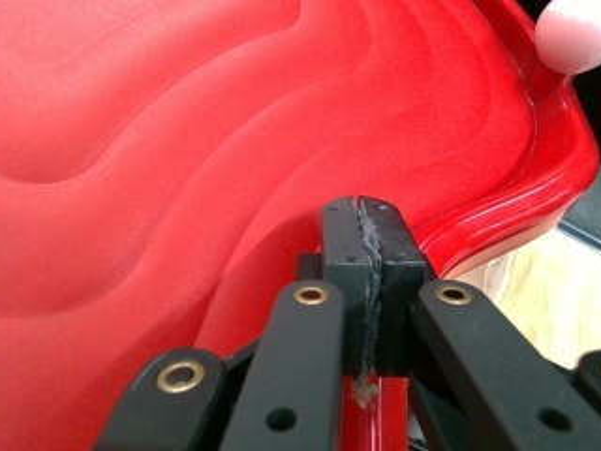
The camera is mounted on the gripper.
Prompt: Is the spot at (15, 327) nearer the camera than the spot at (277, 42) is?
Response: Yes.

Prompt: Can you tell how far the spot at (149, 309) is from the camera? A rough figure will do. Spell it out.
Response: Twelve centimetres.

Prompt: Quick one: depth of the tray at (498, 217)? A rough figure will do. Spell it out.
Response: Thirteen centimetres.

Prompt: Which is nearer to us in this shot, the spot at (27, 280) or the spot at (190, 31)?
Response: The spot at (27, 280).

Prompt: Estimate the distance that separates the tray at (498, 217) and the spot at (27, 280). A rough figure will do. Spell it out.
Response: Fifteen centimetres.

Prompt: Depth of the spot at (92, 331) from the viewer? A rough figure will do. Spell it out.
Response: Twelve centimetres.

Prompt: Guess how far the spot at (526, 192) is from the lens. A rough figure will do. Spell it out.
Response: Thirteen centimetres.

